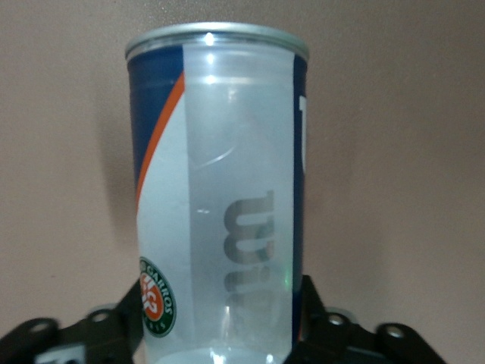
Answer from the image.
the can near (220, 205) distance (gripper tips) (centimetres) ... 9.1
